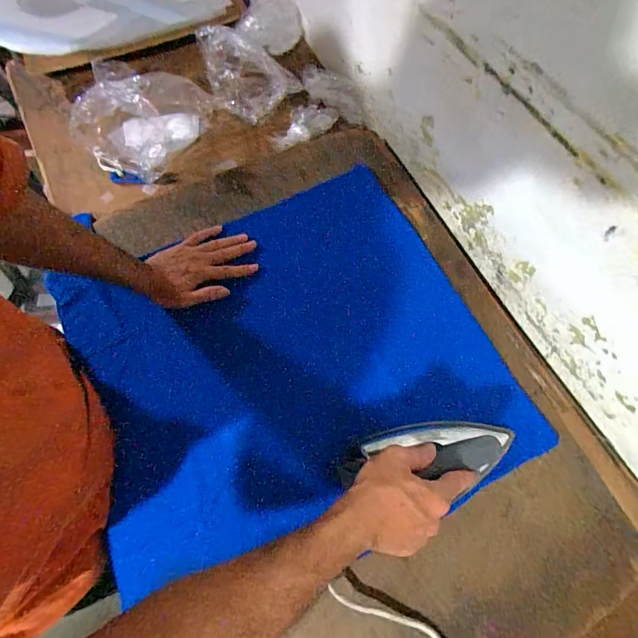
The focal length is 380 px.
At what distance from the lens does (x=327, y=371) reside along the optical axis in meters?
0.569

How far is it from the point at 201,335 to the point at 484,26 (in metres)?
0.528

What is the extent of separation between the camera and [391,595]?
0.459m

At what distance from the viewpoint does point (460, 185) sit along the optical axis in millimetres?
581

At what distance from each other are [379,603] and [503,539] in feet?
0.545

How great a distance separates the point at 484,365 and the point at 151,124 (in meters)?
0.716

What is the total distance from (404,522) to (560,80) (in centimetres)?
44.7

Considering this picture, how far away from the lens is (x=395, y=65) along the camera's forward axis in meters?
0.605

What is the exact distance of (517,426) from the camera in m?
0.526

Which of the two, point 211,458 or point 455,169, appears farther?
point 455,169

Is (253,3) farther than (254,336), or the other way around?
(253,3)

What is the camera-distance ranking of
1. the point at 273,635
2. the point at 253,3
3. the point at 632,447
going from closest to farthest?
1. the point at 273,635
2. the point at 632,447
3. the point at 253,3

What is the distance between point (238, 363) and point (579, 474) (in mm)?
478

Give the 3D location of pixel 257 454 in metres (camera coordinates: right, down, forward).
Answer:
(-0.084, 0.181, 0.529)

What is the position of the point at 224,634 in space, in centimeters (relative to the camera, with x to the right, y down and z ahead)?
(-6.6, 21.6, 27.5)

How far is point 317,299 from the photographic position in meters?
0.587

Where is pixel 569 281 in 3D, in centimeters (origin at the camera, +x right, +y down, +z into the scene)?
(31.2, -4.9, 48.0)

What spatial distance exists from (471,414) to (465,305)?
0.158 meters

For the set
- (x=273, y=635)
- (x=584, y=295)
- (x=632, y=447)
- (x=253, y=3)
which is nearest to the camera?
(x=273, y=635)

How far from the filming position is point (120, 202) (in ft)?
2.252

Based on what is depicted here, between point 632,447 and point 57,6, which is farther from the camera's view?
point 57,6

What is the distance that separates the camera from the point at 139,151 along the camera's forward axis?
0.700 metres

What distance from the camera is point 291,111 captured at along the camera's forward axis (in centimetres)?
73.8
